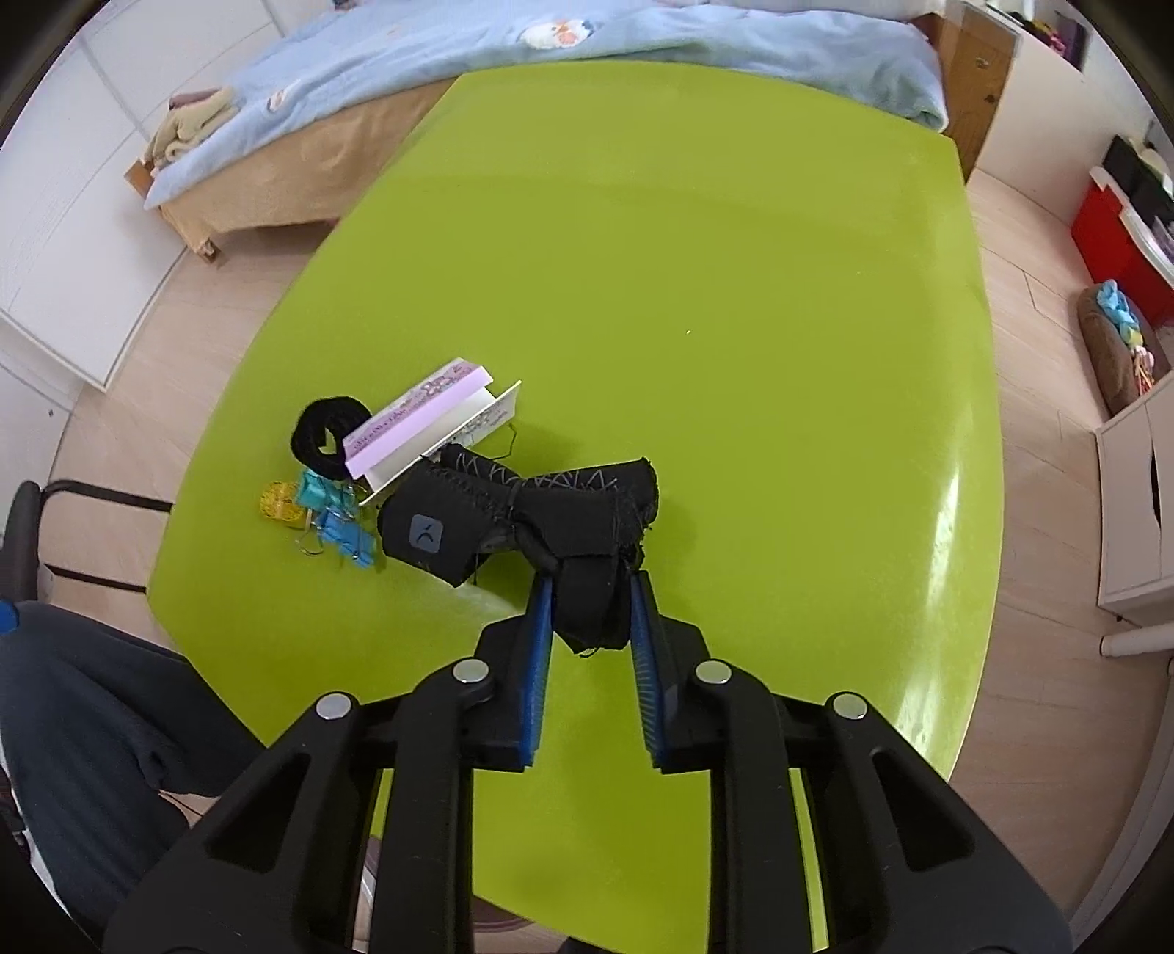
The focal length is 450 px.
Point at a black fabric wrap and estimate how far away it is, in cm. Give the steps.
Location: (462, 508)
Endpoints: (381, 537), (642, 557)
Size in pixels = √((642 - 381)² + (557 - 537)²) = 262 px
Actual size ≈ 7.6 cm
Distance = focal length · actual size / size in pixels = 450 · 7.6 / 262 = 13.1 cm
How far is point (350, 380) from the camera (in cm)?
20.2
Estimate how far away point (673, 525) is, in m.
0.157
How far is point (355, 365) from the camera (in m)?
0.204
